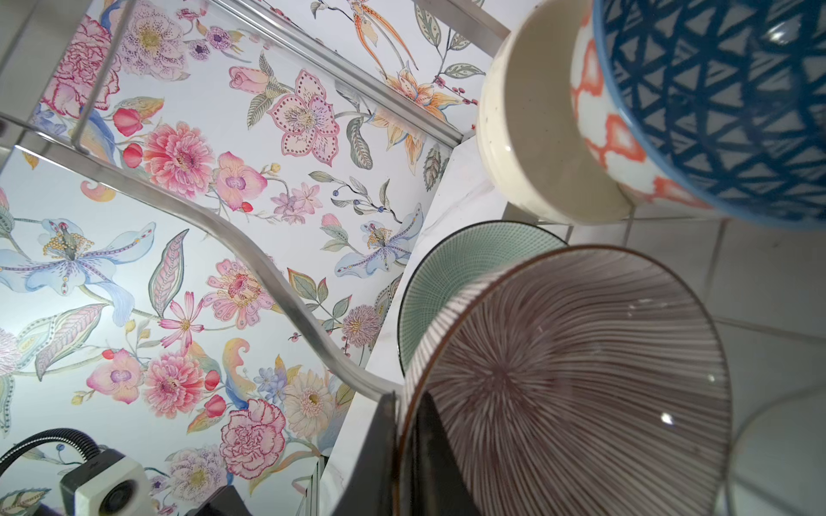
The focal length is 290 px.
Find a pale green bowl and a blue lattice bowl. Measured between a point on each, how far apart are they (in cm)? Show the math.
Pale green bowl: pixel (486, 246), depth ≈ 15.8 cm
Blue lattice bowl: pixel (715, 88), depth ≈ 13.3 cm
Gap in the image plane ≈ 12.0 cm
Depth gap = 15.8 - 13.3 = 2.5 cm
Total distance = √(gap in the image plane² + depth gap²) = √(12.0² + 2.5²) = 12.3 cm
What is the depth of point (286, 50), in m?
0.58
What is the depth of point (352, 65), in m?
0.59
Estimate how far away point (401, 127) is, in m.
0.66
